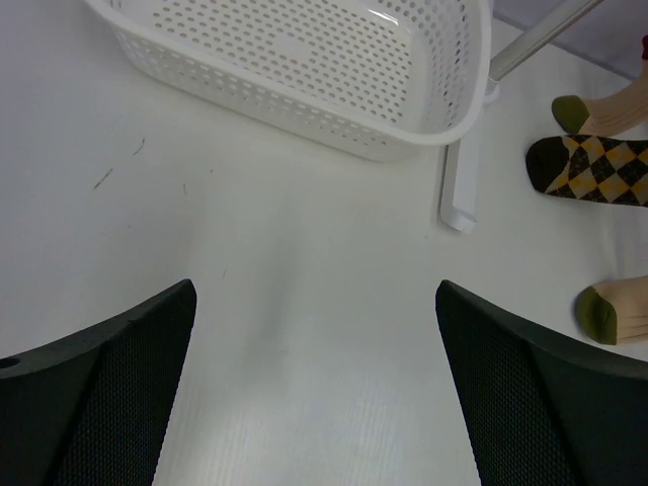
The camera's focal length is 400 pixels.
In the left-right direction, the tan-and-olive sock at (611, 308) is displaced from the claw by 12.3in right.
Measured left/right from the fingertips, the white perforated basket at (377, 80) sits 2.5in right.
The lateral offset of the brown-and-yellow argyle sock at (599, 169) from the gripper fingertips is 12.3in right.
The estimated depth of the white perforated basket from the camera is 17.2in.
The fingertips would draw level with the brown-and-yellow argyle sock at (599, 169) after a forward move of 10.3in.
